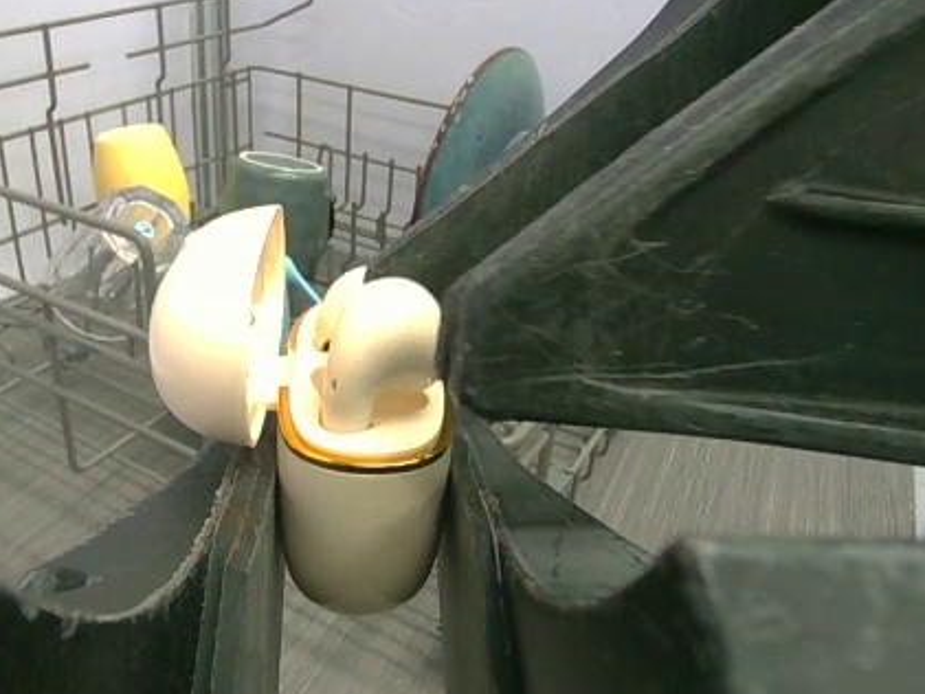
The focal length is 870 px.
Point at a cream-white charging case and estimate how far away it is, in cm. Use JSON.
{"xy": [363, 407], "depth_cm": 10.4}
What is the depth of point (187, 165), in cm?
91.0
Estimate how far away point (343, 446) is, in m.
0.103
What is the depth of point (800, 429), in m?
0.086
